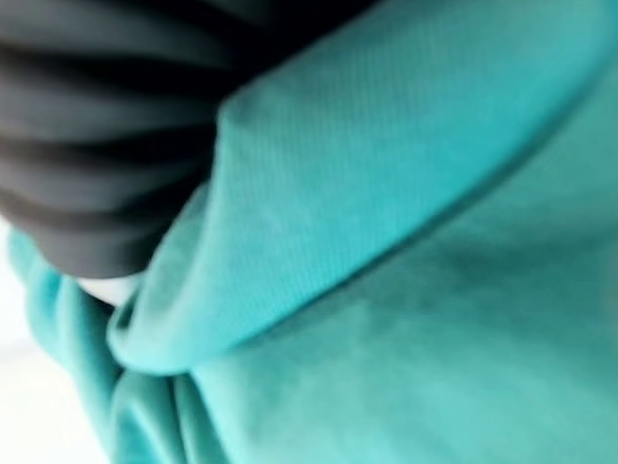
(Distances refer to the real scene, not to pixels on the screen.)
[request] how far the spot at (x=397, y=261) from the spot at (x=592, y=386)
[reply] 3.4 centimetres
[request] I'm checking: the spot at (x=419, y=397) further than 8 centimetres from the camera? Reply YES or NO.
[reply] NO
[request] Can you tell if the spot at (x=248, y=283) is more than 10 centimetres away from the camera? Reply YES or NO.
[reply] NO
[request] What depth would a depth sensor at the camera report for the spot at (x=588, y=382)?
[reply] 5.1 centimetres
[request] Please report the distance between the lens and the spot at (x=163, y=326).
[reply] 6.5 centimetres
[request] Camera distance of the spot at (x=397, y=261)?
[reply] 6.2 centimetres
